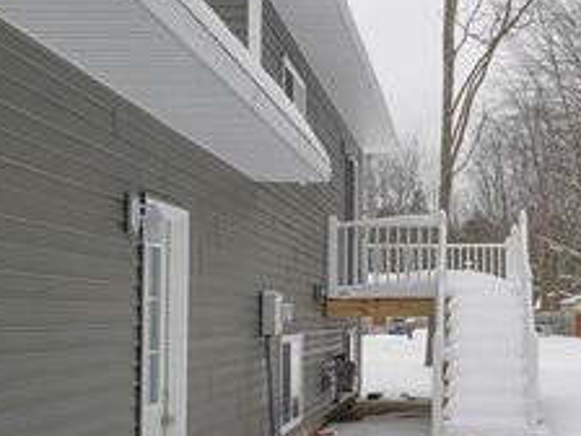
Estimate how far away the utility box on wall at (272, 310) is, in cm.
852.3
